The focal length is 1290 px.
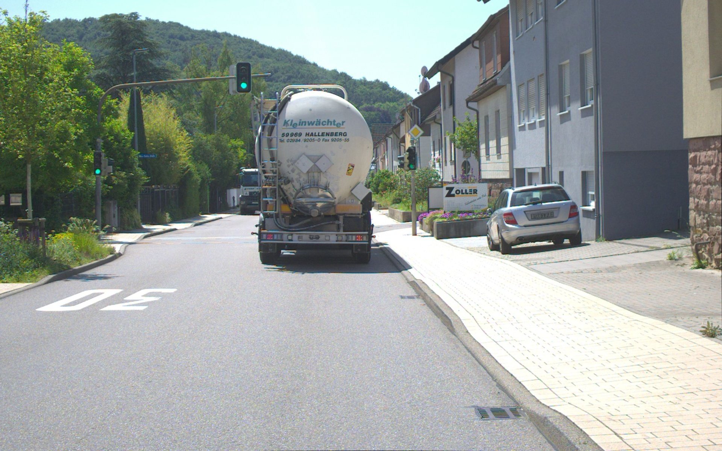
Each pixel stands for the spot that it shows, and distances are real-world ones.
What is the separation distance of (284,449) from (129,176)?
44513mm

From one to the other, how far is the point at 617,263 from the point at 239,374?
1192 cm

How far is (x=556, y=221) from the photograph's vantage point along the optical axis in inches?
1071

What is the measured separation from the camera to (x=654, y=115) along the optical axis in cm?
2790

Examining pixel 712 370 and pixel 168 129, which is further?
pixel 168 129

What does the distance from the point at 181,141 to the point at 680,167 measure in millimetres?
46055

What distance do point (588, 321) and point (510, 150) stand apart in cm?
3181

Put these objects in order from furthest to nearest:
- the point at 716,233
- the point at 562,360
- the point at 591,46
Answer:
the point at 591,46 > the point at 716,233 > the point at 562,360

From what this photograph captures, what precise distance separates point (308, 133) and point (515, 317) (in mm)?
11984

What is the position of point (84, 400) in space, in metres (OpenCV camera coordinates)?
(-2.10, 1.37, 9.89)

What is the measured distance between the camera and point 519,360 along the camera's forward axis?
38.9ft

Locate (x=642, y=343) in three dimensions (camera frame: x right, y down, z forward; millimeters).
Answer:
(2642, 1137, 11989)

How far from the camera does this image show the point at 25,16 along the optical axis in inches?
1047

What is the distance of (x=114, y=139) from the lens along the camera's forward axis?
52236 mm

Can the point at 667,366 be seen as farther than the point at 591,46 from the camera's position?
No

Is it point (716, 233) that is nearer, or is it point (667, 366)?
point (667, 366)

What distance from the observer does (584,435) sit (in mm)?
7858

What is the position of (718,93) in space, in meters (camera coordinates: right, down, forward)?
(5.51, -1.95, 19.75)

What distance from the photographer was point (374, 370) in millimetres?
11738

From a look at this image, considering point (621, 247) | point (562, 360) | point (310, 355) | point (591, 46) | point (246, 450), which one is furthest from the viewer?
point (591, 46)

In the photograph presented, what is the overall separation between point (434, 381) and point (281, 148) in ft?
52.2

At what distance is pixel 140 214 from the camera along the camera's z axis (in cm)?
5688

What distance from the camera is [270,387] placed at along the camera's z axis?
424 inches
